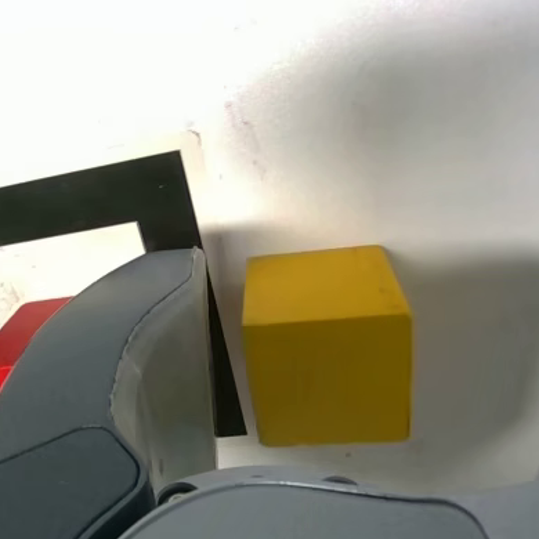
Set the gripper width for the yellow cube at column 326, row 343: how wide is it?
[A] 2.2 cm
[B] 3.9 cm
B
distance camera the yellow cube at column 326, row 343
[A] 23.1 cm
[B] 12.6 cm
B
The yellow cube at column 326, row 343 — how long is it?
[A] 3.1 cm
[B] 1.8 cm
[C] 5.5 cm
[D] 1.0 cm
C
